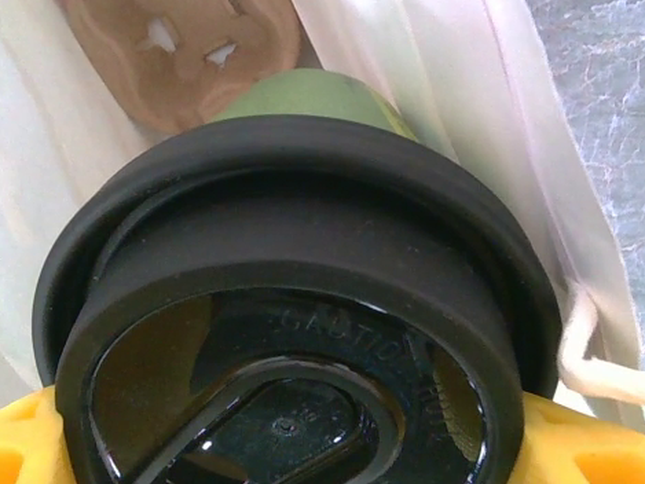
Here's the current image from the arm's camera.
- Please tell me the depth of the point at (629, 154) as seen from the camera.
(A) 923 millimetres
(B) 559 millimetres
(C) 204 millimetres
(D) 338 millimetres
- (D) 338 millimetres
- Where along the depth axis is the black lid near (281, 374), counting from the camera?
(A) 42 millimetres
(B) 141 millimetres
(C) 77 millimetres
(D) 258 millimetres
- (C) 77 millimetres
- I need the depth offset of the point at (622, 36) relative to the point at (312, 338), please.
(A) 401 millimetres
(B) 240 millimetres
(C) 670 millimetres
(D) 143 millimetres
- (B) 240 millimetres
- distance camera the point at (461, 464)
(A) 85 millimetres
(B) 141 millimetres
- (A) 85 millimetres
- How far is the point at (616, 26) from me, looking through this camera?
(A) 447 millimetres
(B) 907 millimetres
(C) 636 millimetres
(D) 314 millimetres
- (D) 314 millimetres
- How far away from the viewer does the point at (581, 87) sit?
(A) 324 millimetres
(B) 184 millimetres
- (A) 324 millimetres
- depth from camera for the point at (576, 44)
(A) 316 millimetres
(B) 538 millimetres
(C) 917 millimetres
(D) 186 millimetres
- (A) 316 millimetres
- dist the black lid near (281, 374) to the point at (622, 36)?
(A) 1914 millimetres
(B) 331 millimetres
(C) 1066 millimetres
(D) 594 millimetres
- (B) 331 millimetres
